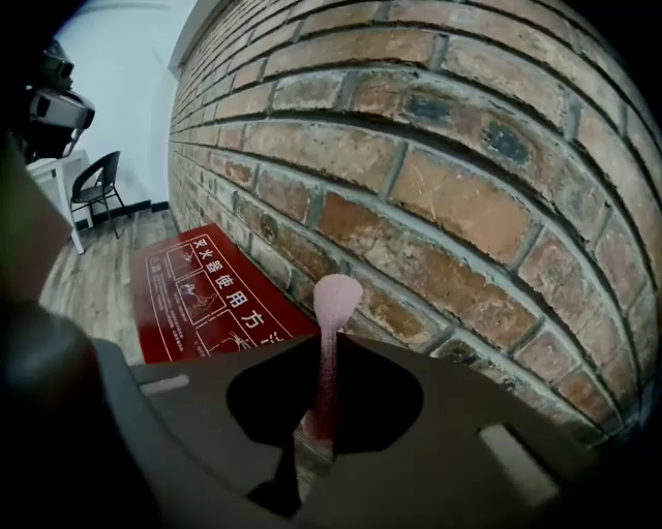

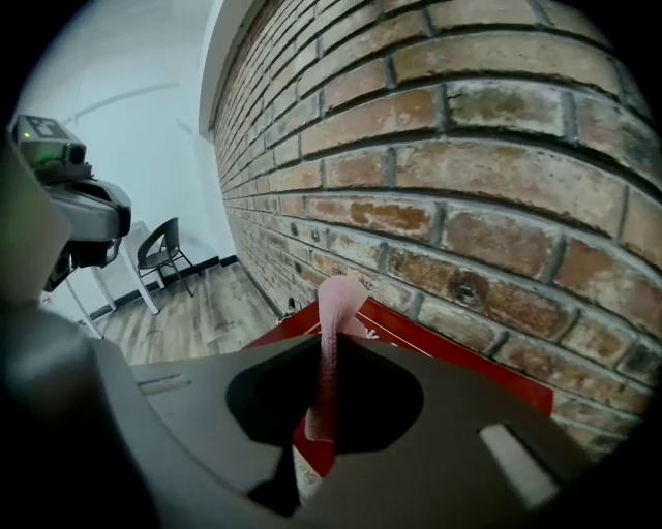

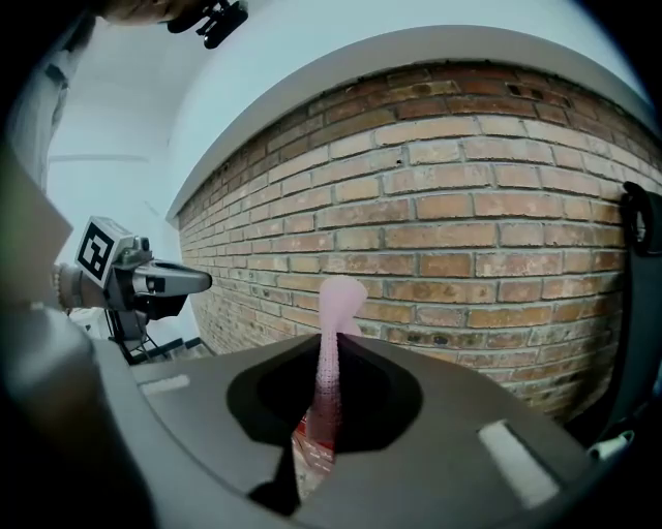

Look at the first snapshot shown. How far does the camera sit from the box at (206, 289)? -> 17.8 centimeters
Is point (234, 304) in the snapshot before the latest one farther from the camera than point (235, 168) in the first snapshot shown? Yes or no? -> yes
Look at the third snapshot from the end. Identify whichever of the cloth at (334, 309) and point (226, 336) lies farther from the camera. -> point (226, 336)
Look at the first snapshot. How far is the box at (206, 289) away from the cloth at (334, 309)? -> 18.6 centimeters
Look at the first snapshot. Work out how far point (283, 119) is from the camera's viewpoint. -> 14.5 centimeters
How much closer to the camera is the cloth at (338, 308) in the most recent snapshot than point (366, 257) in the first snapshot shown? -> 3.3 centimeters
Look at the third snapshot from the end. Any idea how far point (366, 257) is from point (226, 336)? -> 17.4 centimeters
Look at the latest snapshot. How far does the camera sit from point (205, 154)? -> 45.7 centimeters
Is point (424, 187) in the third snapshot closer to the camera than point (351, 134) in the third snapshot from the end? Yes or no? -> no
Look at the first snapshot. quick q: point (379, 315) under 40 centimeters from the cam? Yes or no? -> yes
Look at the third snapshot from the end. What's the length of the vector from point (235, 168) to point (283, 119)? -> 14.1 centimeters
